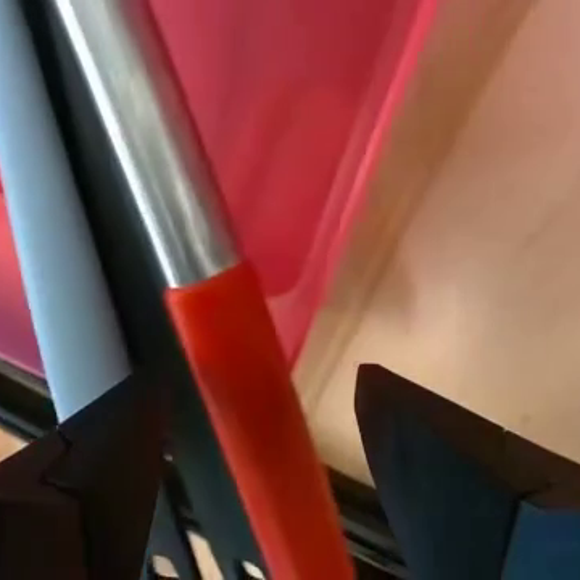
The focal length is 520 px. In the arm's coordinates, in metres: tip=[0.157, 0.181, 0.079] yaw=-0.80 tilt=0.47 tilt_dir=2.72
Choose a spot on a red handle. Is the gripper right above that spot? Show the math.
Red handle: at (236, 387)
Going straight down, the gripper lands at: (263, 385)
Gap right in the picture: about -0.005 m
Gap up in the picture: about 0.001 m
Picture right, in the arm's axes = (cos(yaw), sin(yaw)) = (cos(-0.80), sin(-0.80)) = (0.697, -0.717)
Picture up, in the arm's axes = (-sin(yaw), cos(yaw)) = (0.717, 0.697)
Move = gap right * picture right + gap up * picture up = -0.005 * (0.697, -0.717) + 0.001 * (0.717, 0.697) = (-0.003, 0.004) m
Goal = tip + move = (0.157, 0.181) + (-0.003, 0.004) = (0.154, 0.185) m
Distance to move = sqrt((-0.003)^2 + 0.004^2) = 0.005 m
Lined up (within 0.02 m)? 0.005 < 0.02, so yes
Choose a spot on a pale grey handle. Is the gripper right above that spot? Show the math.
Pale grey handle: at (26, 242)
Going straight down, the gripper lands at: (263, 385)
Gap right in the picture: about -0.059 m
Gap up in the picture: about 0.022 m
Picture right, in the arm's axes = (cos(yaw), sin(yaw)) = (cos(-0.80), sin(-0.80)) = (0.697, -0.717)
Picture up, in the arm's axes = (-sin(yaw), cos(yaw)) = (0.717, 0.697)
Move = gap right * picture right + gap up * picture up = -0.059 * (0.697, -0.717) + 0.022 * (0.717, 0.697) = (-0.025, 0.058) m
Goal = tip + move = (0.157, 0.181) + (-0.025, 0.058) = (0.132, 0.239) m
Distance to move = sqrt((-0.025)^2 + 0.058^2) = 0.063 m
Lined up (within 0.02 m)? 0.063 >= 0.02, so no
